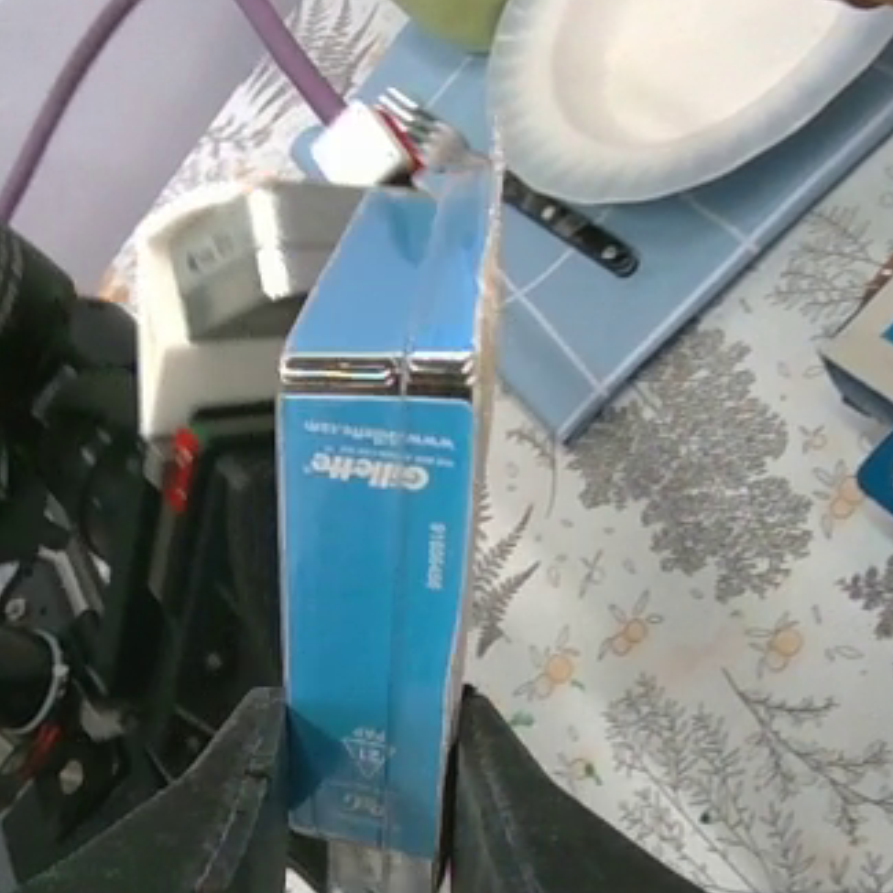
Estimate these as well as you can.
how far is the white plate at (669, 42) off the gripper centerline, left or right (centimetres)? right by 12.9 cm
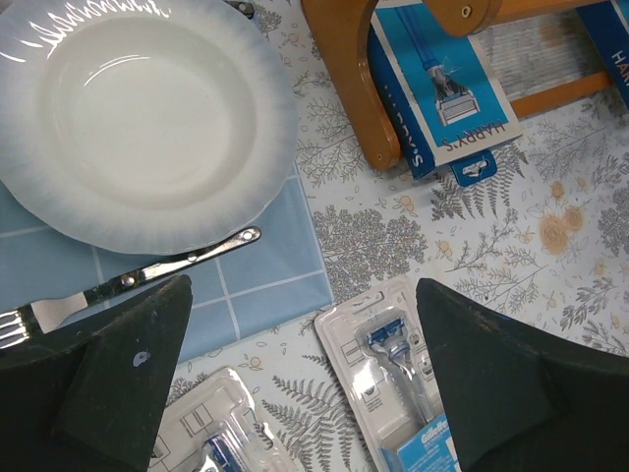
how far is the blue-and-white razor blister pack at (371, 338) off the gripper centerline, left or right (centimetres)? right by 5.6 cm
